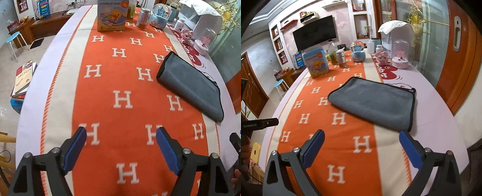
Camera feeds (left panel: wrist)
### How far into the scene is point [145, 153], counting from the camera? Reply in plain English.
Looking through the camera, point [145, 153] is about 21.3 cm away.

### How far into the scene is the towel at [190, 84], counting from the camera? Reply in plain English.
Looking through the camera, the towel at [190, 84] is about 30.8 cm away.

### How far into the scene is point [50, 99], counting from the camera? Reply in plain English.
Looking through the camera, point [50, 99] is about 24.3 cm away.

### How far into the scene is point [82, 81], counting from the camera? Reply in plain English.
Looking through the camera, point [82, 81] is about 27.7 cm away.

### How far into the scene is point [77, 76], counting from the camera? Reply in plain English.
Looking through the camera, point [77, 76] is about 28.3 cm away.

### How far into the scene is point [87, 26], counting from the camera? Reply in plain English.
Looking through the camera, point [87, 26] is about 42.0 cm away.

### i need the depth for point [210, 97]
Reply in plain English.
From the viewpoint of this photo, point [210, 97] is 30.2 cm away.

